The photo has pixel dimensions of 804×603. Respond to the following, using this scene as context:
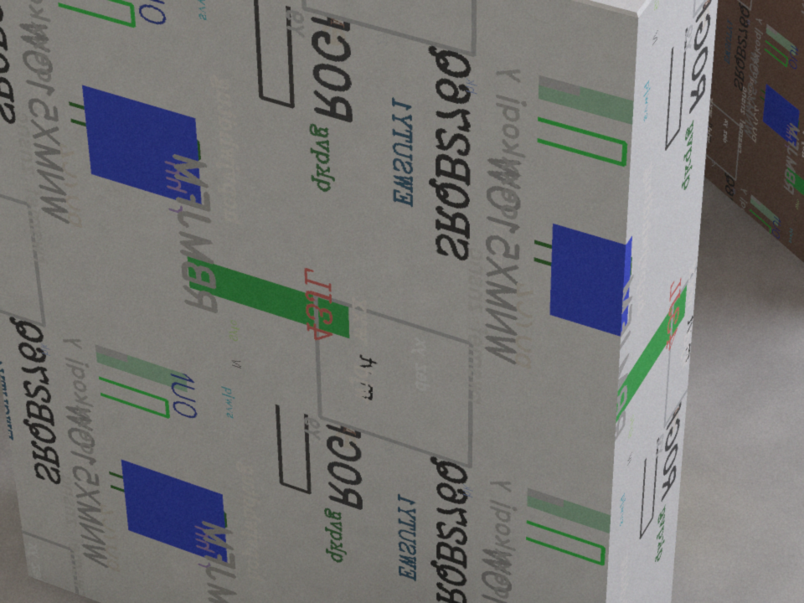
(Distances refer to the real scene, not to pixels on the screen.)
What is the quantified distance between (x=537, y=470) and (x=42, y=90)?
172 mm

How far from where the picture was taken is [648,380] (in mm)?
746

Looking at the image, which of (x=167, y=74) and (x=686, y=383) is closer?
(x=167, y=74)

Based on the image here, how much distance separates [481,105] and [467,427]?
111mm

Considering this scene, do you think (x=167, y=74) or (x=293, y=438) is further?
(x=293, y=438)

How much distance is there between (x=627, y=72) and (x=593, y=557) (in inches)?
6.55

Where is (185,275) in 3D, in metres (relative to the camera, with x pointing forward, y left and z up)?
(0.770, 0.061, 0.007)

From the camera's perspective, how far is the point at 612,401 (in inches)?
28.48

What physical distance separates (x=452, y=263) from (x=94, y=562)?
21.0cm

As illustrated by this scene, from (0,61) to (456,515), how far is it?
0.594ft

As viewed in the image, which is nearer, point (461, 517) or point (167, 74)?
point (167, 74)

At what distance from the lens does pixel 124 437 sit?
2.713 ft

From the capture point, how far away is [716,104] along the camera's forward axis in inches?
40.44

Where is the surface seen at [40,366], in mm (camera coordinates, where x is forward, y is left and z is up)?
(825, 109, -20)

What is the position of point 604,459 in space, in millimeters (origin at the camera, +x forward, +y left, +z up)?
(738, -55, -43)

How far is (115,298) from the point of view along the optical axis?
0.79 meters

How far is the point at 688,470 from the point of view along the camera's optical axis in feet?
3.05

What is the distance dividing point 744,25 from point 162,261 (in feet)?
1.00

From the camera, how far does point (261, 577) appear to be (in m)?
0.84

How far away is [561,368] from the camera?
2.378 feet

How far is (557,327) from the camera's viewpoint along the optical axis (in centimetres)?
71.6
